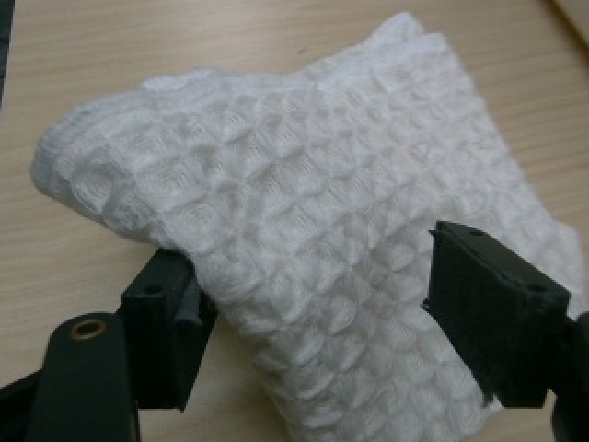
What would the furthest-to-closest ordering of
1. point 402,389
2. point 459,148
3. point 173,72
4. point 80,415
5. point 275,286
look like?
point 173,72 > point 459,148 > point 402,389 > point 275,286 > point 80,415

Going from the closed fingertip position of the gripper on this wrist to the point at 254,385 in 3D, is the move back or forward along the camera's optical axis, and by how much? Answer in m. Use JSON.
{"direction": "forward", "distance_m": 0.033}

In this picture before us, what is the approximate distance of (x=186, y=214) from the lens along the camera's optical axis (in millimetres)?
87

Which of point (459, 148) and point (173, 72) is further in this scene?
point (173, 72)

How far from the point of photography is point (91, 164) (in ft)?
0.28

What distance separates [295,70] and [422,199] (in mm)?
105

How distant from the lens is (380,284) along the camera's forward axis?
0.13 metres

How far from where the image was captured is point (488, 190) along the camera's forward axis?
0.559 feet

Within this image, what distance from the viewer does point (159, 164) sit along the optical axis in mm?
87

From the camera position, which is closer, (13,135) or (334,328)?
(334,328)

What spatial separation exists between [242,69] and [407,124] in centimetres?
9.4

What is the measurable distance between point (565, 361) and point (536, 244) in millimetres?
114

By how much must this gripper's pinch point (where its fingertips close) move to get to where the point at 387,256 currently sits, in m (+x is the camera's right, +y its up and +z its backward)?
(0.021, -0.010, -0.021)

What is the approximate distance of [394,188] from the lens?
0.486 feet

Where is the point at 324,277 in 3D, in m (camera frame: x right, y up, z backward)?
(0.008, -0.014, -0.100)

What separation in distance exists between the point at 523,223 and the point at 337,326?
0.11 metres

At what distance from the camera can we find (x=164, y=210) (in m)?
0.09

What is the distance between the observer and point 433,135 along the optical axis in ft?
0.59

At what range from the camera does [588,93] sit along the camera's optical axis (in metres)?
0.22

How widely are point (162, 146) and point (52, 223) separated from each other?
10.9 centimetres

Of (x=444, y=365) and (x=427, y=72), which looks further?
(x=427, y=72)

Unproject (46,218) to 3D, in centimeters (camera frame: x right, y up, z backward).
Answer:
(-10.6, 0.1, -16.9)

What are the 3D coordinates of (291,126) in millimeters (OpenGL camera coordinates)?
(-1, 28, -118)

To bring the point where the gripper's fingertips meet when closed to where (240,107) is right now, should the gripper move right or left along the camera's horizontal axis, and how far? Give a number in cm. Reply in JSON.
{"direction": "left", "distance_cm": 2.4}

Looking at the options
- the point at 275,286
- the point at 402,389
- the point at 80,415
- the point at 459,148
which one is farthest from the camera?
the point at 459,148

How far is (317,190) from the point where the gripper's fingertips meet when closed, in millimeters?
11

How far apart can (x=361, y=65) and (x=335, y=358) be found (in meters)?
0.15
